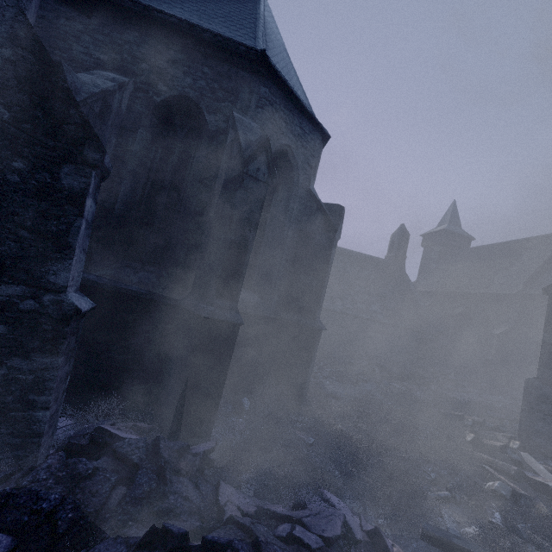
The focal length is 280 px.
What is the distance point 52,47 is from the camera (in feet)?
16.9

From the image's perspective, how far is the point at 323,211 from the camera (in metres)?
7.24

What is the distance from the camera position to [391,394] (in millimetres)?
10266

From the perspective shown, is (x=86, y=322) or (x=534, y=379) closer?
(x=86, y=322)

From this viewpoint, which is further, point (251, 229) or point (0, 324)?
point (251, 229)

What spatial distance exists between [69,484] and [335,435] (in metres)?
4.76

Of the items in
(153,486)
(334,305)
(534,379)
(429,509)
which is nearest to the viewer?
(153,486)

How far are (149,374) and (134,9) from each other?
22.2ft

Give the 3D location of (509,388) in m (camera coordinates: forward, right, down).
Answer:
(19.73, 16.68, 8.05)

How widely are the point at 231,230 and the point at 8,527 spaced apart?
3770mm

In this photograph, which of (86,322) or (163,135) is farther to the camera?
(163,135)

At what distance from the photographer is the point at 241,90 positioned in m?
5.86

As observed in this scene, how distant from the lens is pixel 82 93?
13.8 ft

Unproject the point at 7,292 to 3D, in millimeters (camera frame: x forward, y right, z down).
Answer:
(2932, -2854, 179)

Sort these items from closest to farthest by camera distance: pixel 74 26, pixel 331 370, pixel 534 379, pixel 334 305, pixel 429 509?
pixel 429 509
pixel 74 26
pixel 534 379
pixel 331 370
pixel 334 305

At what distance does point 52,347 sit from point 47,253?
3.48 feet

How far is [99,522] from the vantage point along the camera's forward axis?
245cm

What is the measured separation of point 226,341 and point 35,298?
2.40 metres

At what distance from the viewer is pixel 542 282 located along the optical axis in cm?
1989

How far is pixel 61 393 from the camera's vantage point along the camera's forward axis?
11.3 ft

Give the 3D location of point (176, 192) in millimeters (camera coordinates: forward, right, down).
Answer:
(5797, -2092, -1748)

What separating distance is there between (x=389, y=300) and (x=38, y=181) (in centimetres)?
2380

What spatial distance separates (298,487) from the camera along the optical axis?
3.72m
